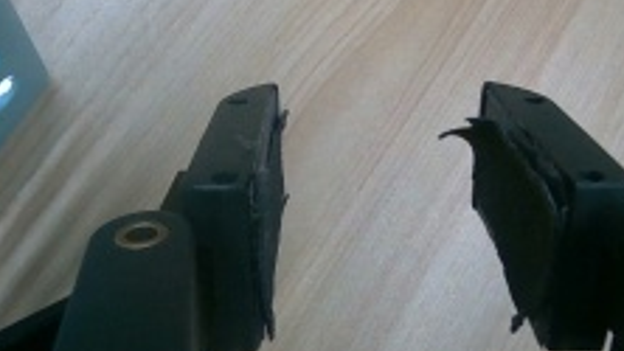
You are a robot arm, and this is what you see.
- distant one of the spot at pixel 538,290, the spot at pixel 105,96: The spot at pixel 105,96.
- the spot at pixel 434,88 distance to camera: 181 mm.
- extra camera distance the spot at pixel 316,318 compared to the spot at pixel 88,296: 97 mm.
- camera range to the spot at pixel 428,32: 184 mm.
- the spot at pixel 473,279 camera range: 172 mm.
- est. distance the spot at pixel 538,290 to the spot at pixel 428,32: 117 mm.
